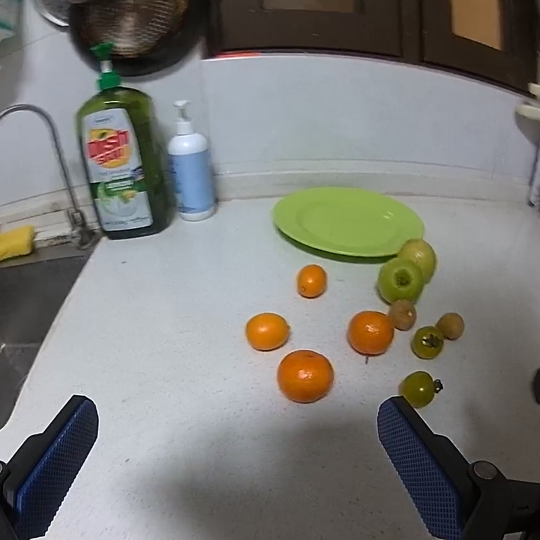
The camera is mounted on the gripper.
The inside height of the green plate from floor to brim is 15 millimeters.
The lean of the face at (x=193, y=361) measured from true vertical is 90 degrees.
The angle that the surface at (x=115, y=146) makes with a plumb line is 1 degree.
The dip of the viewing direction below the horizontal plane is 34 degrees.
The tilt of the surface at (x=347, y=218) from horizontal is 1 degree.
